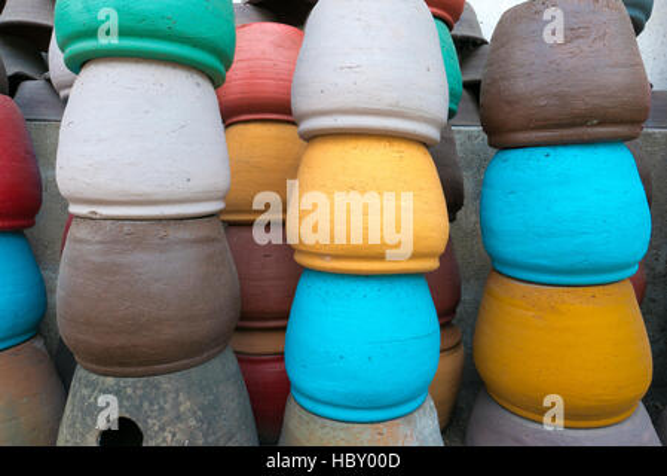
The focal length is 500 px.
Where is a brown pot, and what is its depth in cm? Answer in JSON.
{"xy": [146, 295], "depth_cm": 64.7}
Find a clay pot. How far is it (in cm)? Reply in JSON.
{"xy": [164, 408], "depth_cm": 67.7}
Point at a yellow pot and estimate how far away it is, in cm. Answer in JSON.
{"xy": [563, 350], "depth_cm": 77.4}
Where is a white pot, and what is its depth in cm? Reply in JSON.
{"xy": [143, 143], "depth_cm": 63.5}
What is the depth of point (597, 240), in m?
0.735
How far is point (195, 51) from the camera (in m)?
0.663
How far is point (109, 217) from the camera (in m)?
0.649
